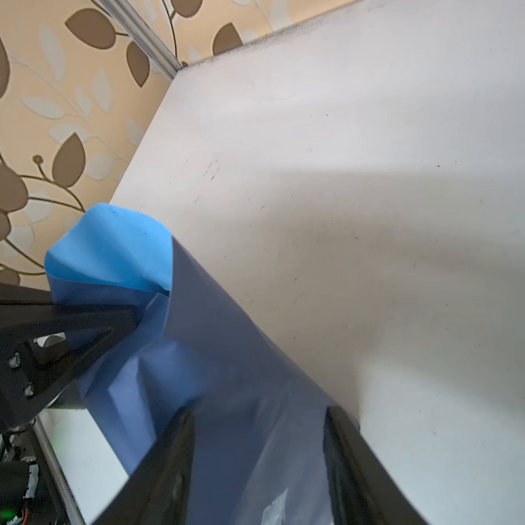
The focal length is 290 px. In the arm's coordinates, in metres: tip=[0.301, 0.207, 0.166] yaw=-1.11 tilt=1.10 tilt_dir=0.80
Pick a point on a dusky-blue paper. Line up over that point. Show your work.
Dusky-blue paper: pixel (197, 358)
Going straight down, the gripper lands at: (372, 432)
Gap right in the picture: about -0.014 m
Gap up in the picture: about 0.018 m
Picture right, in the arm's axes = (cos(yaw), sin(yaw)) = (cos(-1.11), sin(-1.11)) = (0.445, -0.896)
Picture up, in the arm's axes = (-sin(yaw), cos(yaw)) = (0.896, 0.445)
Move = gap right * picture right + gap up * picture up = -0.014 * (0.445, -0.896) + 0.018 * (0.896, 0.445) = (0.010, 0.021) m
Goal = tip + move = (0.301, 0.207) + (0.010, 0.021) = (0.311, 0.228) m
Distance to move = sqrt(0.010^2 + 0.021^2) = 0.023 m
Lined up already (within 0.02 m)? 0.023 >= 0.02, so no
